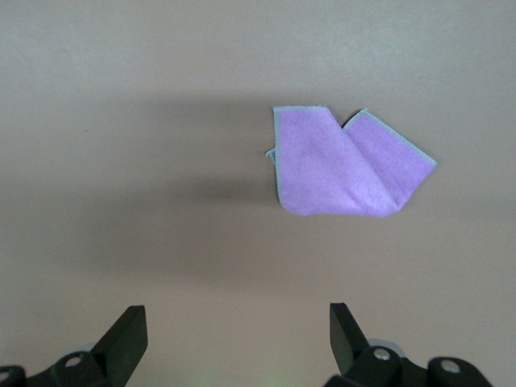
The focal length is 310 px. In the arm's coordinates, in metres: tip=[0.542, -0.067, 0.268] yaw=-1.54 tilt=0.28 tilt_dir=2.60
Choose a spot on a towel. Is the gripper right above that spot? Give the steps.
Towel: pixel (347, 164)
Going straight down, the gripper lands at: (279, 173)
Error right in the image ≈ 0.083 m
Error up in the image ≈ 0.017 m
Image right, in the arm's axes = (cos(yaw), sin(yaw)) = (cos(-1.54), sin(-1.54)) = (0.031, -1.000)
Image up, in the arm's axes = (-sin(yaw), cos(yaw)) = (1.000, 0.031)
Move = error right × image right + error up × image up = 0.083 × (0.031, -1.000) + 0.017 × (1.000, 0.031) = (0.020, -0.082) m
Goal = tip + move = (0.542, -0.067) + (0.020, -0.082) = (0.562, -0.149) m
Length of the move = √(0.020² + (-0.082)²) = 0.084 m
Lined up (within 0.02 m)? 0.084 ≥ 0.02, so no
